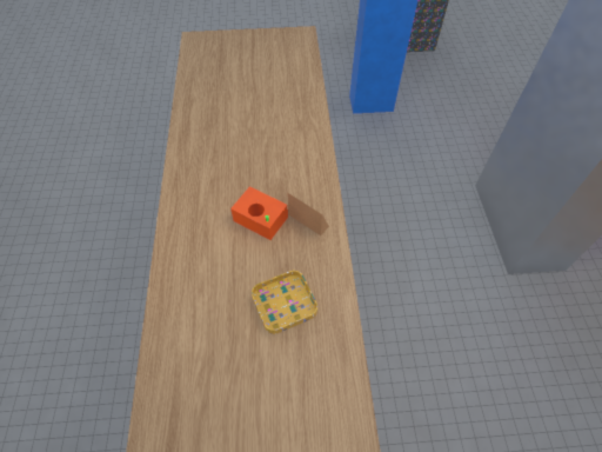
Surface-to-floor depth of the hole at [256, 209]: 5 centimetres
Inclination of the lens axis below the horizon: 56°
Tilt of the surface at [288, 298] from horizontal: 0°
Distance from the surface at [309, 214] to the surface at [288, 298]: 23 centimetres
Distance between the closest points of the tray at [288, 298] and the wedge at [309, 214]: 14 centimetres
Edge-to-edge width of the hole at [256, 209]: 5 centimetres
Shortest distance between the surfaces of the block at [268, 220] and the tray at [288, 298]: 12 centimetres
